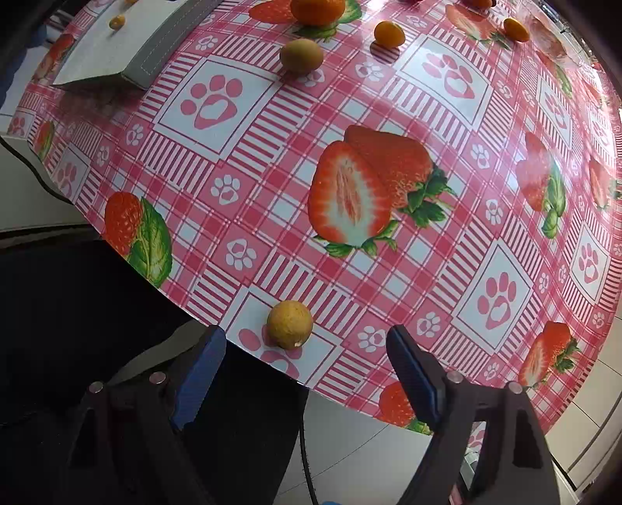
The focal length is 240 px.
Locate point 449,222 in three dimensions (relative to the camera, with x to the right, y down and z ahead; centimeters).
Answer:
(10.8, -3.2, 15.2)

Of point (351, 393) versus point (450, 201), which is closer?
point (450, 201)

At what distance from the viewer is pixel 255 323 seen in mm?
169

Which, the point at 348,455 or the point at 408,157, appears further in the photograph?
the point at 348,455

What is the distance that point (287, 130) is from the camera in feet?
0.483

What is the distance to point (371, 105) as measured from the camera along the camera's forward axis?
141 millimetres

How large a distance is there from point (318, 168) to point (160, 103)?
0.508 feet

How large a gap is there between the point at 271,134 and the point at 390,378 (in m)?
0.211

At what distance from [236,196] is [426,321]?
168 mm

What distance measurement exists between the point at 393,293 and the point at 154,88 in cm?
27.1

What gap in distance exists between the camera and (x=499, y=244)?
0.152m

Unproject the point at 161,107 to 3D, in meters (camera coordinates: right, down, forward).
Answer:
(-0.124, -0.136, 0.144)

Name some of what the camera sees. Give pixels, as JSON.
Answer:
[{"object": "tangerine", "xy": [317, 9]}, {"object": "tray", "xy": [128, 58]}]

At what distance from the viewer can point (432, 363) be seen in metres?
0.076

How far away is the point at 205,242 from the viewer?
0.531ft

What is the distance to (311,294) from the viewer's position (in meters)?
0.165

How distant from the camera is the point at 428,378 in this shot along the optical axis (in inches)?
2.68

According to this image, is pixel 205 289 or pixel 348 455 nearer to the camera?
pixel 205 289
